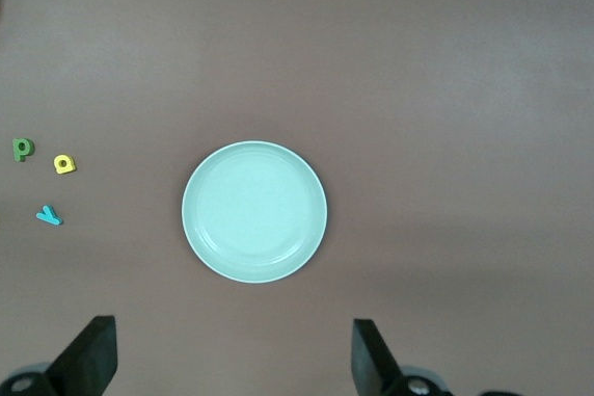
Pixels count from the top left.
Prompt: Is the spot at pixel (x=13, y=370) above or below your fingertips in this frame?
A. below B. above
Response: A. below

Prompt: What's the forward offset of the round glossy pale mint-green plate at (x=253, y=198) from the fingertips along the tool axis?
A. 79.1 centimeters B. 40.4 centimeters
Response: B. 40.4 centimeters

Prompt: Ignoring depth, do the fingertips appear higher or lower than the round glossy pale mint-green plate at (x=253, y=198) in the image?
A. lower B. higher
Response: A. lower

